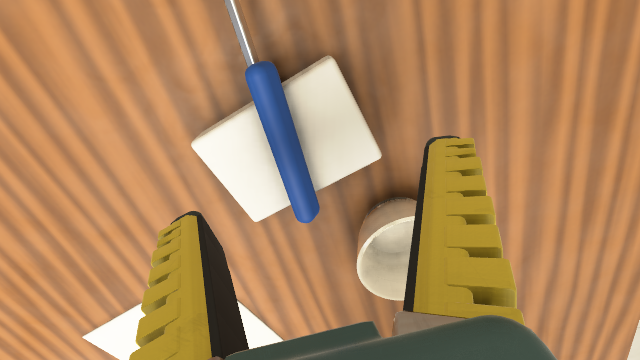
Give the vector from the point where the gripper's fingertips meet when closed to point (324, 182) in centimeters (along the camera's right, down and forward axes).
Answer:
(0.6, -0.8, 10.6)

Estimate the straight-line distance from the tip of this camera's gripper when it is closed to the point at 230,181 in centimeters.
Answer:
12.6

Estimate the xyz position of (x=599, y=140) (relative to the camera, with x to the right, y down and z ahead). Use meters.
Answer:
(0.265, -0.037, 0.273)

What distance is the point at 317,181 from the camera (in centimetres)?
24.5

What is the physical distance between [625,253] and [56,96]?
1.992ft

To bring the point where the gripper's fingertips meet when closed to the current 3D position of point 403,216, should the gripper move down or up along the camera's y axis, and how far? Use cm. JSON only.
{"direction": "down", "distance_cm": 2.0}

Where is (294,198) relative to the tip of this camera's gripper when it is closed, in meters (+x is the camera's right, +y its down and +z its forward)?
(-0.018, 0.005, 0.087)

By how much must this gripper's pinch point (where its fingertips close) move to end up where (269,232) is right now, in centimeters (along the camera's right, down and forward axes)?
(-5.2, 4.6, 16.4)

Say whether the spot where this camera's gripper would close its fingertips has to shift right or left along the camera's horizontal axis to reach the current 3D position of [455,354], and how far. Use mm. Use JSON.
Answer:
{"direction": "right", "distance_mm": 21}

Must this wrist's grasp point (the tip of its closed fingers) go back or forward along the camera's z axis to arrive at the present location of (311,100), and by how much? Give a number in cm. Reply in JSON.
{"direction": "forward", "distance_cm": 7.4}

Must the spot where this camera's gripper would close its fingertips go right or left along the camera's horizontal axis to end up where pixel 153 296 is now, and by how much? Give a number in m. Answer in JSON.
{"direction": "left", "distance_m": 0.050}

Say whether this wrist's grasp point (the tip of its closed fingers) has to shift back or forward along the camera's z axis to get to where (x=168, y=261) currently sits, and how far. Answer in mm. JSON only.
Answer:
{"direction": "back", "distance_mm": 36}

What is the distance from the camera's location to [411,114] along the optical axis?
0.830 feet

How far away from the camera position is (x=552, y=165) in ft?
0.927

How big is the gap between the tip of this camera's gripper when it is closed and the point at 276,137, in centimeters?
8.1

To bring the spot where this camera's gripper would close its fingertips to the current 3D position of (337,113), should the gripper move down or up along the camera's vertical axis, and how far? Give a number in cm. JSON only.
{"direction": "up", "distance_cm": 6.1}

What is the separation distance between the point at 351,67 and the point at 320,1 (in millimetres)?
52

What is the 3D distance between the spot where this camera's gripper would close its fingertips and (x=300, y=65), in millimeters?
137

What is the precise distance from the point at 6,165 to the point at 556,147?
507 millimetres

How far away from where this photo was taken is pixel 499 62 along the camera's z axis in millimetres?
236
